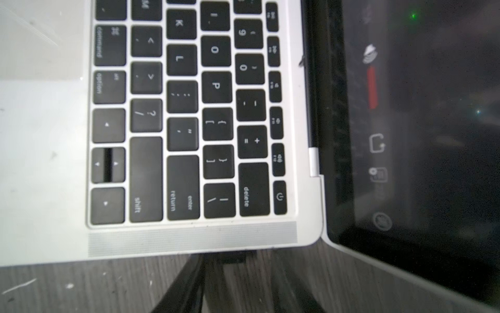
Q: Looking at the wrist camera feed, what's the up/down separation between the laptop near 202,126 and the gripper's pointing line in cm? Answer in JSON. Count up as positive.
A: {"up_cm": 6.1}
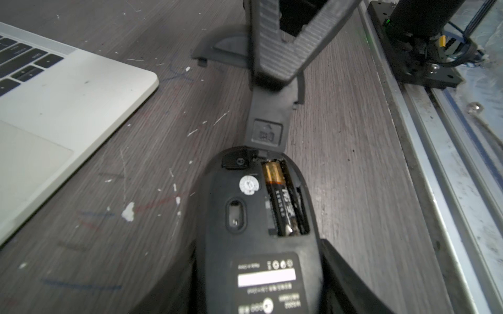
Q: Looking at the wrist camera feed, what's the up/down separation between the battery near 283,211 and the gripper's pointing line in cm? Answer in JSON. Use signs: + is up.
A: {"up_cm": 2.8}
